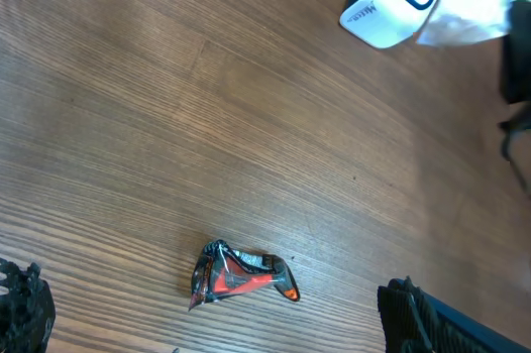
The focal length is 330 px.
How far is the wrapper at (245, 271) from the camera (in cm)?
37.4
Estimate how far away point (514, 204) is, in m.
0.581
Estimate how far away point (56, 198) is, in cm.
30.2
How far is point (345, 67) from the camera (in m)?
0.422
